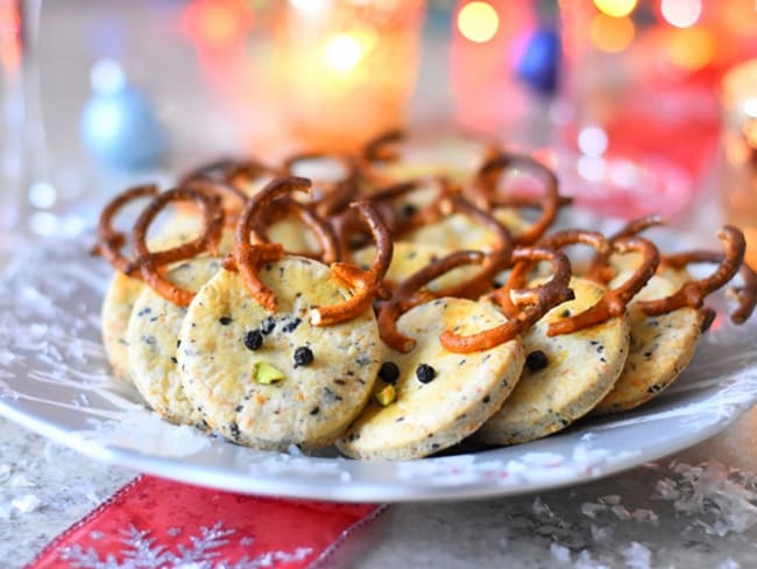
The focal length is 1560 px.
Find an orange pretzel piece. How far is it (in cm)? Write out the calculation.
Location: (522, 300)
Edge pixels: (454, 352), (568, 261)
Apparent size = √((568 − 454)² + (352 − 261)²) = 146 px
True size ≈ 3.8 cm
Depth = focal length × true size ÷ apparent size = 1560 × 3.8 ÷ 146 = 40.6 cm
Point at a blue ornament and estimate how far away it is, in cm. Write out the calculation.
Location: (120, 123)
Edge pixels: (96, 64), (141, 168)
Apparent size = √((141 − 96)² + (168 − 64)²) = 113 px
True size ≈ 4.4 cm
Depth = focal length × true size ÷ apparent size = 1560 × 4.4 ÷ 113 = 60.7 cm
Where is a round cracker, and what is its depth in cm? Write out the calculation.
Location: (301, 387)
Edge pixels: (179, 334), (373, 383)
Apparent size = √((373 − 179)² + (383 − 334)²) = 200 px
True size ≈ 5.1 cm
Depth = focal length × true size ÷ apparent size = 1560 × 5.1 ÷ 200 = 39.8 cm
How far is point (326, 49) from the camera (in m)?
0.635
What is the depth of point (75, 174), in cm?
61.9
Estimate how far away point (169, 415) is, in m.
0.405
